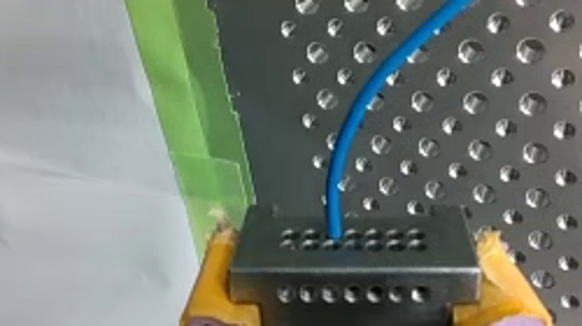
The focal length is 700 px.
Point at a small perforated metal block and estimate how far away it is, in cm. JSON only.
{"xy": [380, 280], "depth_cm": 11.1}
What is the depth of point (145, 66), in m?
0.310
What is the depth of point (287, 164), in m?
0.307
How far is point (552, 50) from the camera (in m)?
0.232
